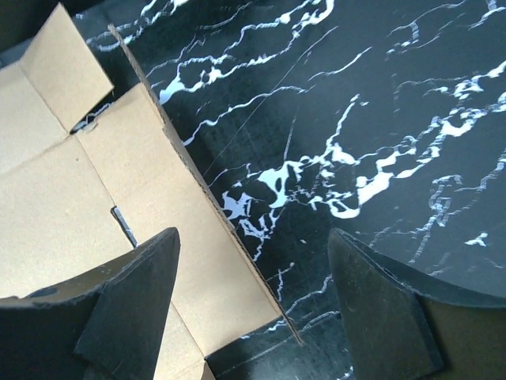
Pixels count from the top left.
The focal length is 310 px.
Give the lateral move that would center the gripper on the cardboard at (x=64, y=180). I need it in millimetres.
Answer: Left by 133 mm.
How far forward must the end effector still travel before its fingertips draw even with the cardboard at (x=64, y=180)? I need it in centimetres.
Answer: 6.6 cm.
